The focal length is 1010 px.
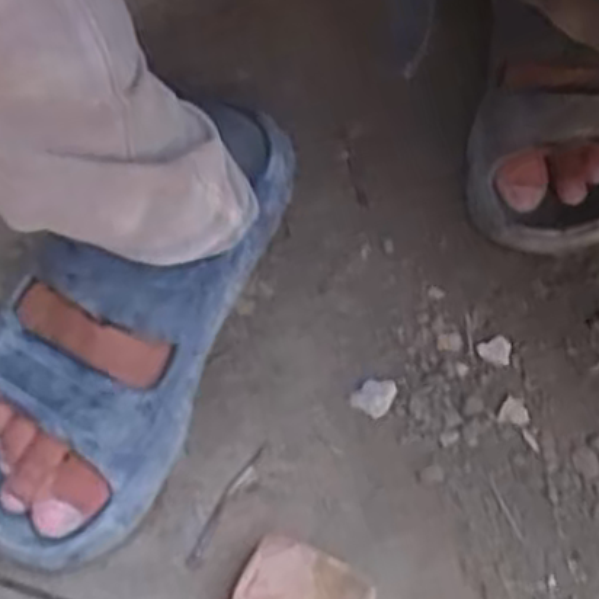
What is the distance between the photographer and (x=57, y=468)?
52.3cm

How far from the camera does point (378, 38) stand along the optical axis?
2.227ft

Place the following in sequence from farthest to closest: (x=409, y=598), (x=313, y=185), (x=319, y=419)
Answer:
(x=313, y=185), (x=319, y=419), (x=409, y=598)

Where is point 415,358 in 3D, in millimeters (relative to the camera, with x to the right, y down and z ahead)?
(66, 33, 567)

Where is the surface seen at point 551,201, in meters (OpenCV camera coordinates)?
(0.152, -0.059, 0.593)

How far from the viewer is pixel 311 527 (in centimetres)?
53.7

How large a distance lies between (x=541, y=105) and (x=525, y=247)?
0.08 metres

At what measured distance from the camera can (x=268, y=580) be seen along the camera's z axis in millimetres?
489

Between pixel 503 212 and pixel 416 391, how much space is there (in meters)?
0.12

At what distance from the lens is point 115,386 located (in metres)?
0.51

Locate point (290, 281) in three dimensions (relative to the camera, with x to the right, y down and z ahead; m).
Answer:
(-0.005, -0.011, 0.602)

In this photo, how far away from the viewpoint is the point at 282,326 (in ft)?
1.94

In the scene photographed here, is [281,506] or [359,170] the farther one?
[359,170]

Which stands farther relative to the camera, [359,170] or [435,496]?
[359,170]

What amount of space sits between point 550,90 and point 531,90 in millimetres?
14

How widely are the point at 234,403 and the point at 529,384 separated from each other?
0.17 meters

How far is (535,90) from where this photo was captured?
0.58 metres

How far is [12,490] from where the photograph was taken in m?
0.53

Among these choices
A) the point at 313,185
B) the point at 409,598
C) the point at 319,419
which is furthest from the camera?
the point at 313,185

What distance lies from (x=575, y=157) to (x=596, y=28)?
92mm

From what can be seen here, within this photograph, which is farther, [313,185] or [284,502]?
[313,185]

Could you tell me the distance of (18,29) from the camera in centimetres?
27.9

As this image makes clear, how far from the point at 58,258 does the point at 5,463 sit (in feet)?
0.36
